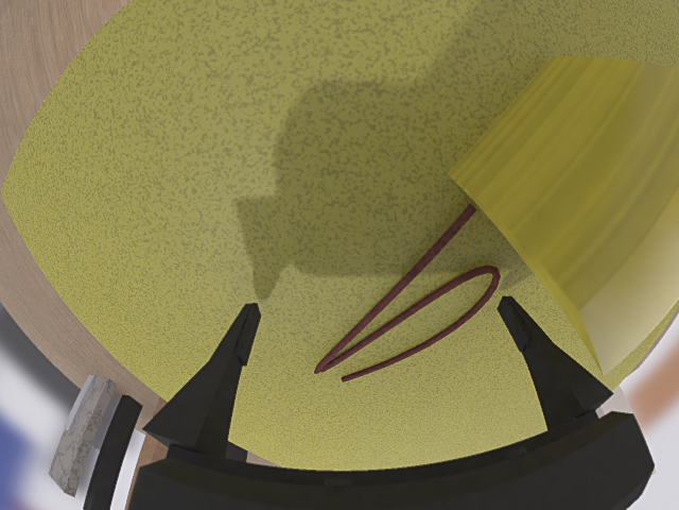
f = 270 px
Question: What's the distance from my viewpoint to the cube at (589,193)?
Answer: 30 millimetres from the camera.

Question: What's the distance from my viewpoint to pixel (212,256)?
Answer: 91 millimetres from the camera.

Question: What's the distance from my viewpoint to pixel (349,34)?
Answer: 52 millimetres from the camera.

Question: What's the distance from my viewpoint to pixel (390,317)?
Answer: 109 millimetres from the camera.

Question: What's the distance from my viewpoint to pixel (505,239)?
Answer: 87 millimetres from the camera.

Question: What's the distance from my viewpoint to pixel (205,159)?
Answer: 71 millimetres from the camera.

